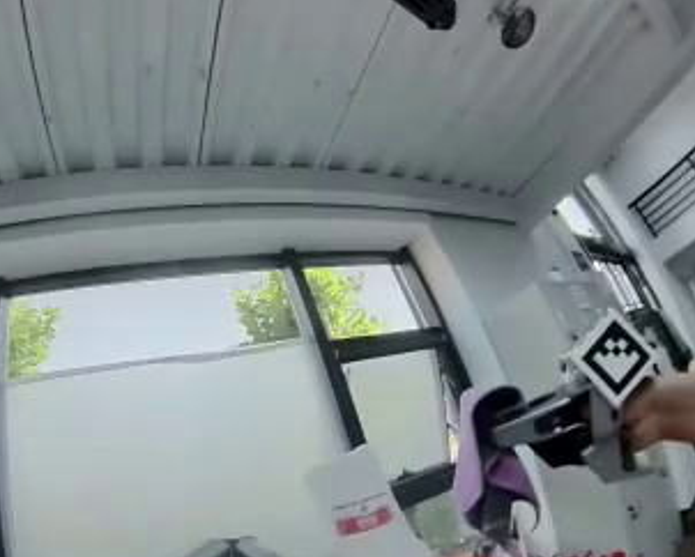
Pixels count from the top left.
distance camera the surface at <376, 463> 1138 millimetres
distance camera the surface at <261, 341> 1850 millimetres
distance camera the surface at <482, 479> 354 millimetres
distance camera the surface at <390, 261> 2638 millimetres
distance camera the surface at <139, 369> 1435 millimetres
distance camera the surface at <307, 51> 1564 millimetres
